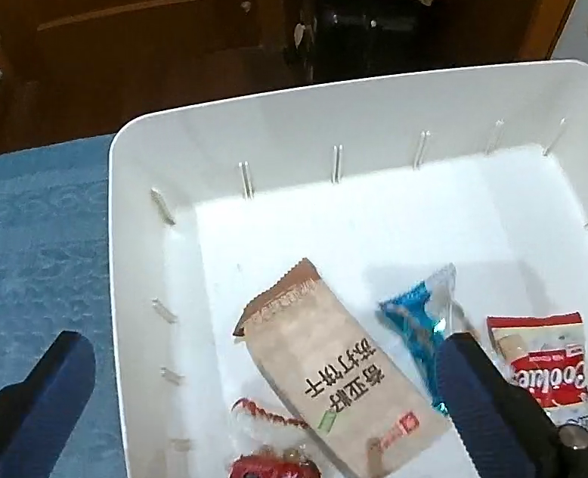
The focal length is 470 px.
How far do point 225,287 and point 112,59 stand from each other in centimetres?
127.0

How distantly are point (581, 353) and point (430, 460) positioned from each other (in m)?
0.114

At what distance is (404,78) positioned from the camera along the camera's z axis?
24.6 cm

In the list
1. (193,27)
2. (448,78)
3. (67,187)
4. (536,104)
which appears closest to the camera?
(448,78)

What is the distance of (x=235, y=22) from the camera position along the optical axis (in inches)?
48.89

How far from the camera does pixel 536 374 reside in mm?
239

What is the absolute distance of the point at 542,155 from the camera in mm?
322

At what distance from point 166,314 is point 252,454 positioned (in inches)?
3.57

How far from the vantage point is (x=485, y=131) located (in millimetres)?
301

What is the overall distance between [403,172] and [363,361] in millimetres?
135

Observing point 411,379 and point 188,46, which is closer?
point 411,379

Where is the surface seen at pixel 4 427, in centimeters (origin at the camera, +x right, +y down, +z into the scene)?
(-5.2, 3.6, 6.8)

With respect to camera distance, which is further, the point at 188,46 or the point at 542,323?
the point at 188,46

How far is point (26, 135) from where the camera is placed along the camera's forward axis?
1194mm

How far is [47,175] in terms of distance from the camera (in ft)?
1.036

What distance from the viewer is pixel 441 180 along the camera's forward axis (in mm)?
312

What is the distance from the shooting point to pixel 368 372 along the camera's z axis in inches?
9.74

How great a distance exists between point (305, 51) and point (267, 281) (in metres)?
0.837

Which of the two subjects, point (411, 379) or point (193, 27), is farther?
point (193, 27)

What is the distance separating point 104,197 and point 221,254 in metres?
0.097

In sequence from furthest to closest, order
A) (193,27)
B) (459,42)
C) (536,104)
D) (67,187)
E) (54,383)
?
(193,27)
(459,42)
(67,187)
(536,104)
(54,383)

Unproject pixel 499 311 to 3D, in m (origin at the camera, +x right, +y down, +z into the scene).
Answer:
(0.130, 0.047, 0.272)

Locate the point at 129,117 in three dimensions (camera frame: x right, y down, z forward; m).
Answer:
(-0.461, -0.339, 1.219)
